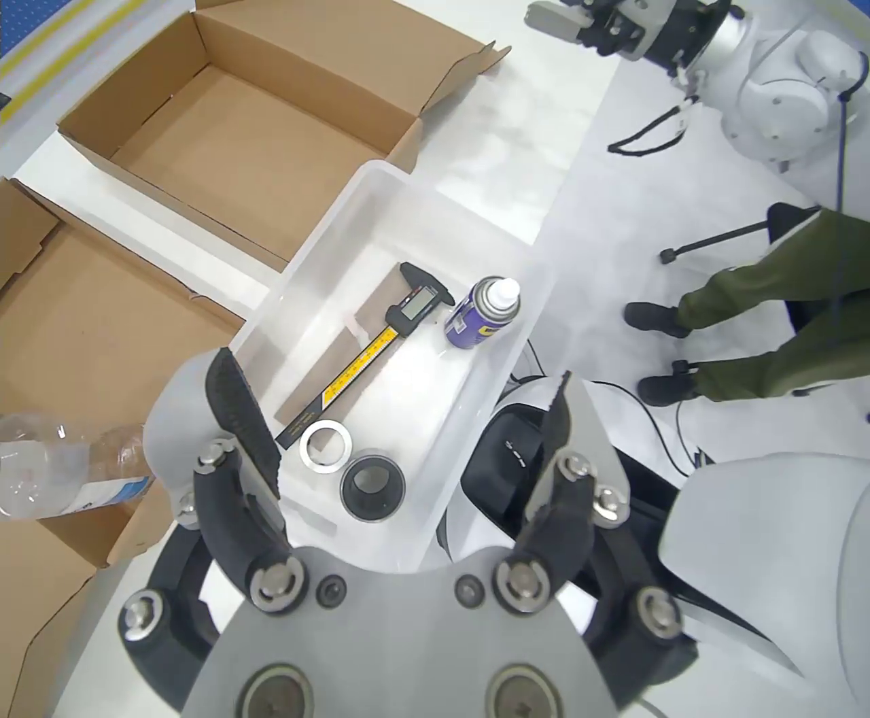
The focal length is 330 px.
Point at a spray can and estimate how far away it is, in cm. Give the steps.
Position in the image: (480, 317)
Edge pixels: (467, 295), (500, 329)
Apparent size = sqrt((500 - 467)^2 + (329 - 295)^2) = 47 px
Real size: about 4.0 cm
Depth = focal length * real size / apparent size = 330 * 4.0 / 47 = 28.1 cm
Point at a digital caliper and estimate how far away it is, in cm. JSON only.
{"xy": [379, 346], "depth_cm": 33.9}
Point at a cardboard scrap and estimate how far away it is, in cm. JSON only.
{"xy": [372, 310], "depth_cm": 35.6}
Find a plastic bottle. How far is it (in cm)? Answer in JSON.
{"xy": [62, 468], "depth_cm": 18.4}
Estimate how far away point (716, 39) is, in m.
0.226
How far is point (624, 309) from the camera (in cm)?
123.5
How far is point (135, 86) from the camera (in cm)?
34.2
